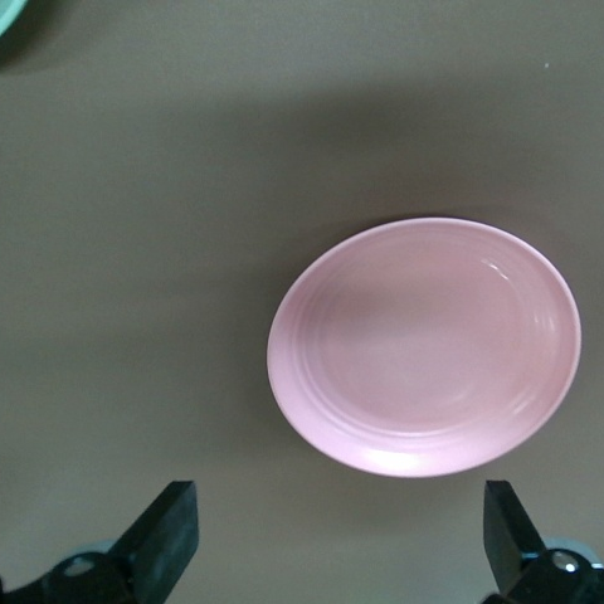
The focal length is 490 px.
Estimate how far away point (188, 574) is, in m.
0.45
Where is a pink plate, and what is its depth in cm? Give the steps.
Pixel: (425, 342)
Opposite edges: (268, 347), (579, 347)
Span in the image = 579 - 268 = 311 px
Physical span ≈ 19.7 cm
Depth = focal length * physical span / span in the image = 490 * 19.7 / 311 = 31.0 cm
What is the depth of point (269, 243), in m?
0.29
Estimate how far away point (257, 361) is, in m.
0.33
